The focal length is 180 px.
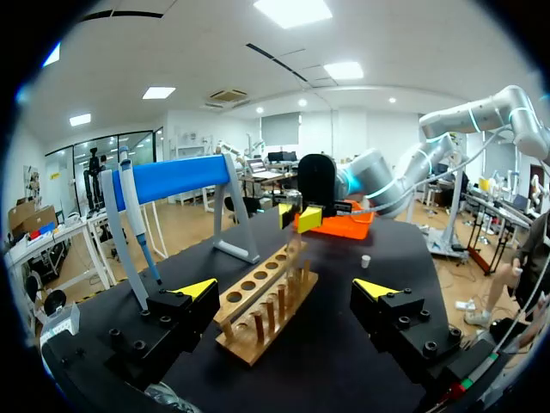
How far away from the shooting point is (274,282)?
0.36 metres

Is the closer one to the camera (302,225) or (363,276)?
(302,225)

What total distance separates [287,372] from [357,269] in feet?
0.97

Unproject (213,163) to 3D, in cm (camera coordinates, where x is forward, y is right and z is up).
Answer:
(37.1, -15.7, 11.6)

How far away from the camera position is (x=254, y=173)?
234.0 centimetres

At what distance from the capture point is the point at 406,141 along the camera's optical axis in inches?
153.50

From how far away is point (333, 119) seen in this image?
4.83m

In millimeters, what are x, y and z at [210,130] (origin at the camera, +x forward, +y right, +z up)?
(4594, -2164, 2484)

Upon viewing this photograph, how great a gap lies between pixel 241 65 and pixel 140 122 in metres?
3.97

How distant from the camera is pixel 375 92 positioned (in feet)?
9.65

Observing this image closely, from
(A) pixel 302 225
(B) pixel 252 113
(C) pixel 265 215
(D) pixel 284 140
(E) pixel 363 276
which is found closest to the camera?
(A) pixel 302 225

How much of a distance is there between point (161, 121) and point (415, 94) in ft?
20.60

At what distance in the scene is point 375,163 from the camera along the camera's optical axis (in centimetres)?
38.6

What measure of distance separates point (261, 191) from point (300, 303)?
10.370ft

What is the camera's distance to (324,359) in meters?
0.20

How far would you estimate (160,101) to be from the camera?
2794 millimetres

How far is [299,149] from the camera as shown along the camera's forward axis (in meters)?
5.70

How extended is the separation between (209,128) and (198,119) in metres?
0.47

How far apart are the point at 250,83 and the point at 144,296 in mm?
3986

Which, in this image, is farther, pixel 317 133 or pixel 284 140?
pixel 284 140

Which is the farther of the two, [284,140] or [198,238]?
[284,140]

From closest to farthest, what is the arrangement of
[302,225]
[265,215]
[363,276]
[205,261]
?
[302,225] < [363,276] < [205,261] < [265,215]

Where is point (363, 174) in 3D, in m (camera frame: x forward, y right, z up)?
(0.402, 0.191, 0.099)
